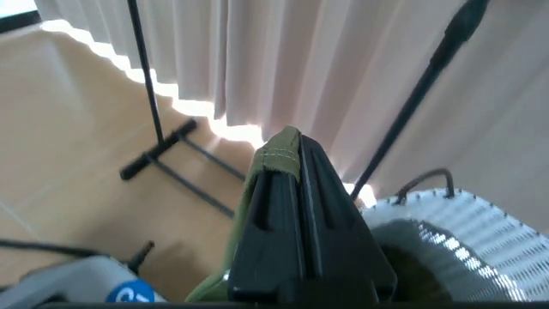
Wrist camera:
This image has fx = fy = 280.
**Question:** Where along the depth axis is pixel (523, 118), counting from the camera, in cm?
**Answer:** 67.2 centimeters

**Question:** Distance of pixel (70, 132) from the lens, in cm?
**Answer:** 108.1 centimeters

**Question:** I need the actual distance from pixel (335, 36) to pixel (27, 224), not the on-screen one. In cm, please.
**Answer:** 109.3 centimeters

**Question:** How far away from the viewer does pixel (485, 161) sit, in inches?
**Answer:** 30.8 inches

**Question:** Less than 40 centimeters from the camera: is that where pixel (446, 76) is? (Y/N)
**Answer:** N

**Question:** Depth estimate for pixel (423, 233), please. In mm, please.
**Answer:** 722 millimeters

